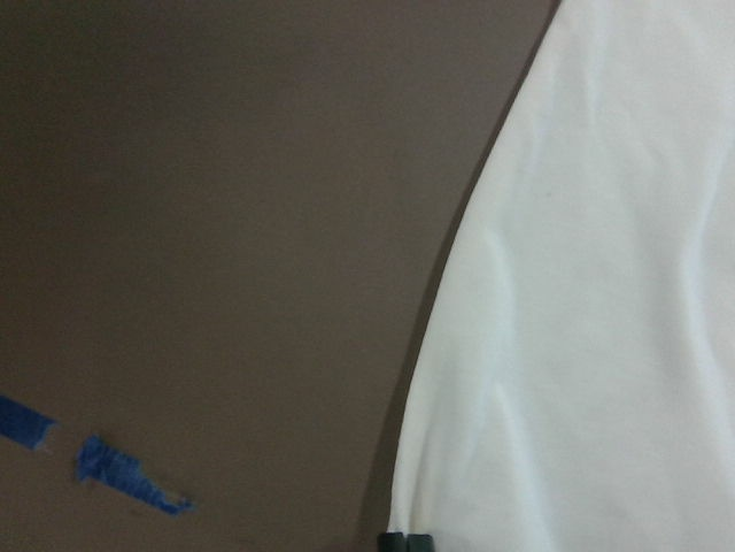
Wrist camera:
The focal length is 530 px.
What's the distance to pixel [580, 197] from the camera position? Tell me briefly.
18.5 centimeters, roughly.
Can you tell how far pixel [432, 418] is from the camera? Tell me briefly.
Roughly 16.9 centimeters.
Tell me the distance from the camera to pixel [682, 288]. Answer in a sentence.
It's roughly 18.4 centimeters from the lens.
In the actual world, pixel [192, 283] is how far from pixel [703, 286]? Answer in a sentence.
I'd say 17.3 centimeters.
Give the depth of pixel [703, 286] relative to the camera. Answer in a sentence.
Its depth is about 18.5 centimeters.
